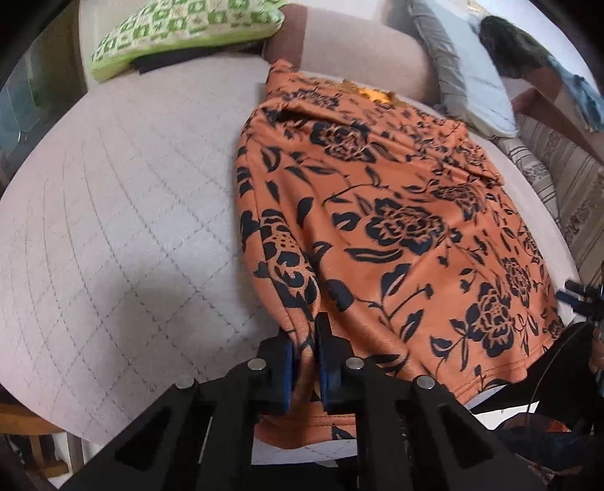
From where this photo was taken, how far away is point (308, 208)?
a: 72 millimeters b: 105 millimeters c: 50 millimeters d: 152 millimeters
d
Report the depth value at point (206, 158).
a: 198 millimeters b: 90 millimeters
a
What's the distance to point (317, 331) from the camera position?
a: 201 millimeters b: 143 millimeters c: 102 millimeters
c
Distance from camera to point (353, 78): does it exceed 200 millimeters?
a: No b: Yes
b
Depth check: is point (162, 382) in front of point (164, 107) from the camera's point of view?
a: Yes b: No
a
Point (239, 346) — depth?
a: 38 millimeters b: 69 millimeters c: 125 millimeters
c
How far apart are point (353, 78) and point (164, 107) in real space, point to point?
a: 512 millimeters b: 59 millimeters c: 250 millimeters d: 122 millimeters
a
